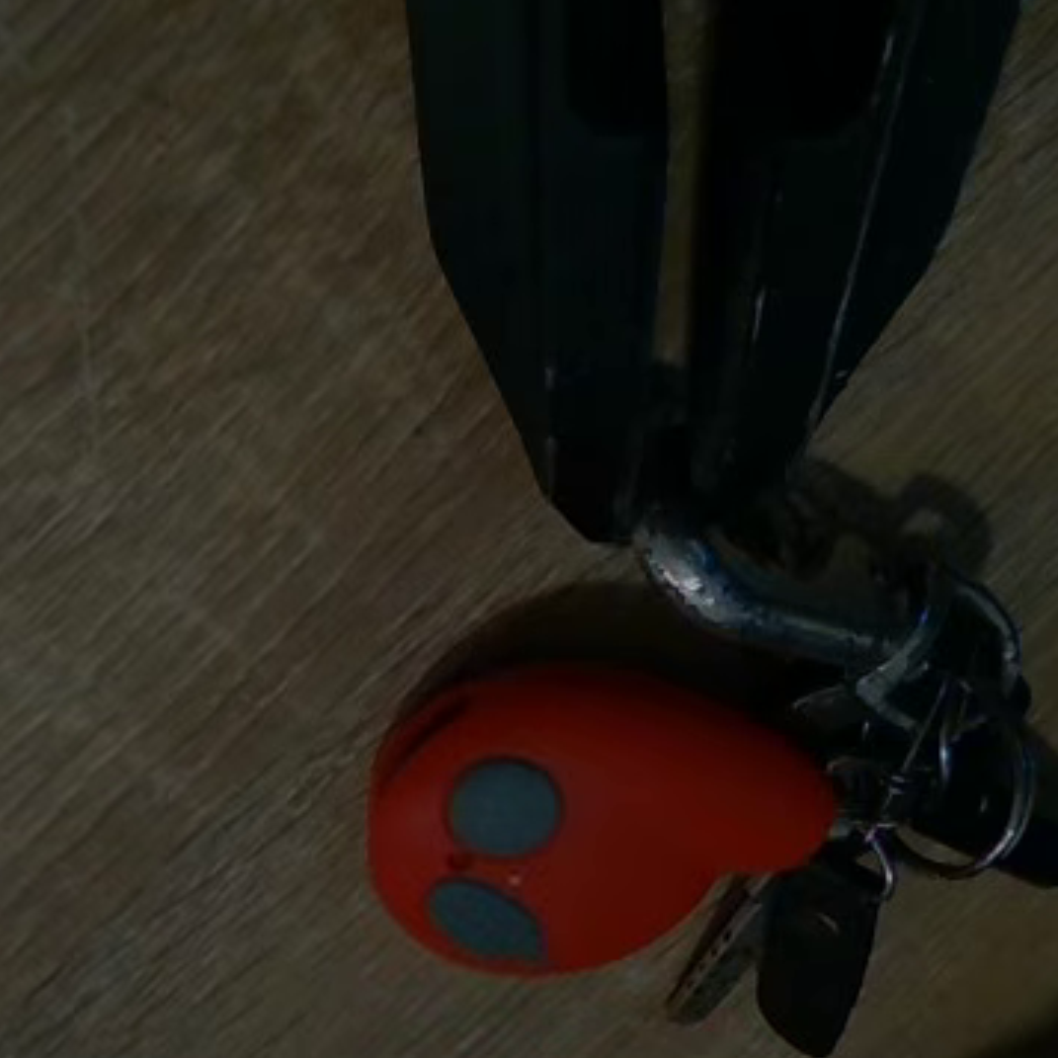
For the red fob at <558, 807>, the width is 4 cm.
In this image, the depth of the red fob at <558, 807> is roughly 12 cm.
